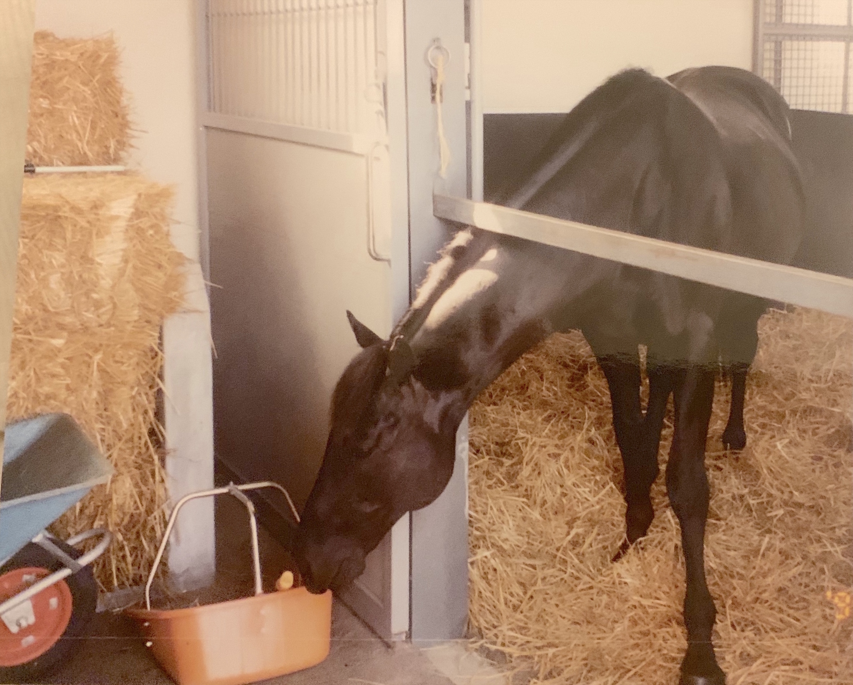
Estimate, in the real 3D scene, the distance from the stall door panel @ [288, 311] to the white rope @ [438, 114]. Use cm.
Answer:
About 77cm apart.
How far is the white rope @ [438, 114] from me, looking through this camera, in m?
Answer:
Its depth is about 3.34m.
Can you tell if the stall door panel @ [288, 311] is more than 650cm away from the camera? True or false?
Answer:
False.
